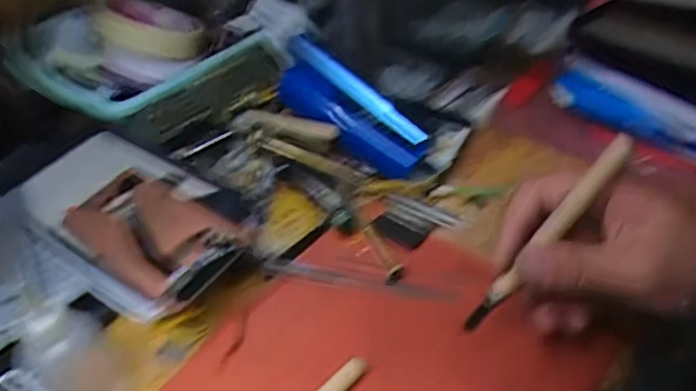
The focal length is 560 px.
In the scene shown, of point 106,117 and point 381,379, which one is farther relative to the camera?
point 106,117

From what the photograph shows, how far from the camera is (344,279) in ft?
1.211

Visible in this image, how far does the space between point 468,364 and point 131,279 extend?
209mm

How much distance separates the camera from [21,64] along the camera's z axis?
464 millimetres

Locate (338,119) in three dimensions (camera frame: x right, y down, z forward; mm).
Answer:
(-7, -56, 414)

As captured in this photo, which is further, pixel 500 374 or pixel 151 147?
pixel 151 147

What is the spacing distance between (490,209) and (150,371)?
25.8 centimetres

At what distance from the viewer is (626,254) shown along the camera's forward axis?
0.271 meters

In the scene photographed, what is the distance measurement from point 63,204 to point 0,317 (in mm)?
106

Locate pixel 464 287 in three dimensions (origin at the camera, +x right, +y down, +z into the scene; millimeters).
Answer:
(75, 59, 360)

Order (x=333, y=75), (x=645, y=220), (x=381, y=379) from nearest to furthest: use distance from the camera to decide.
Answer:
(x=645, y=220), (x=381, y=379), (x=333, y=75)

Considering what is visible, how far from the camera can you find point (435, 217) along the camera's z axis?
0.401m

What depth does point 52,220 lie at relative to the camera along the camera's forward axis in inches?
14.95

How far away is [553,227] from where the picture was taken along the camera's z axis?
0.283m

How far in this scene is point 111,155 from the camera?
0.420 m

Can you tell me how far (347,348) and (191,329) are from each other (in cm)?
10.0

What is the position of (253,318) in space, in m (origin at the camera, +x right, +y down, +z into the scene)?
(-0.060, 0.078, 0.356)

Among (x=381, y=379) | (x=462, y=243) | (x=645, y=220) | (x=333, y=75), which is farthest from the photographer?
(x=333, y=75)

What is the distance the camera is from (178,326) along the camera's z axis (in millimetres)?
354

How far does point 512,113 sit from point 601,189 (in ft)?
0.809

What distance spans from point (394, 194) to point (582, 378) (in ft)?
0.567

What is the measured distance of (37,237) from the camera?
359 millimetres

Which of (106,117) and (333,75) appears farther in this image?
(333,75)
